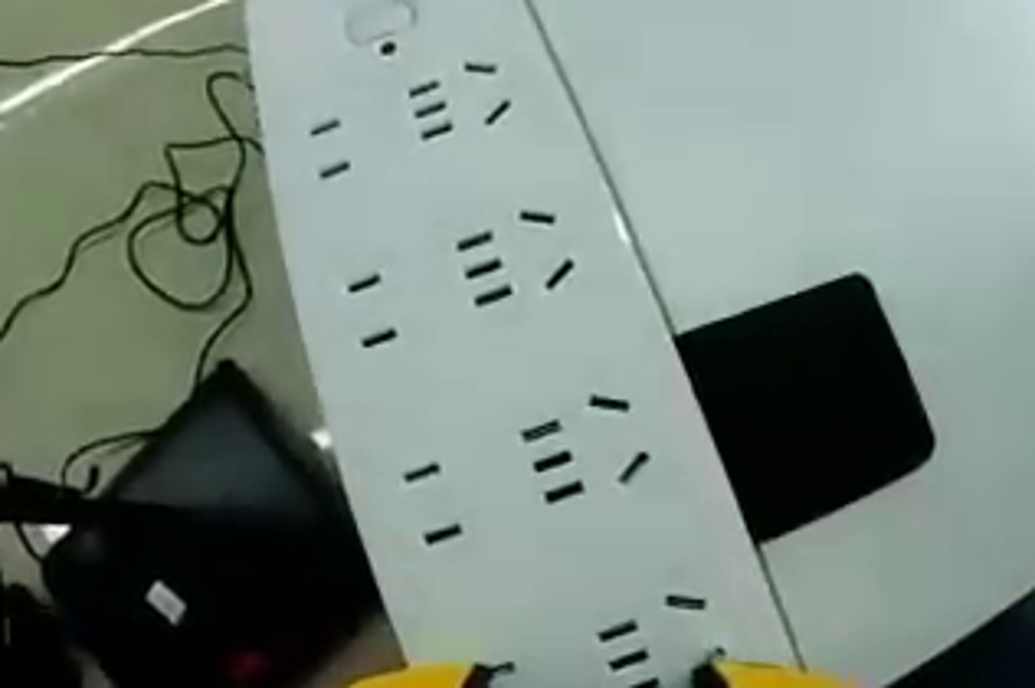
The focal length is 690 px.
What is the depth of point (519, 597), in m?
0.12
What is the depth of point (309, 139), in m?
0.15
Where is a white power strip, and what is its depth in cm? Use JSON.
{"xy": [538, 486], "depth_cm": 13.1}
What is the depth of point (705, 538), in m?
0.13
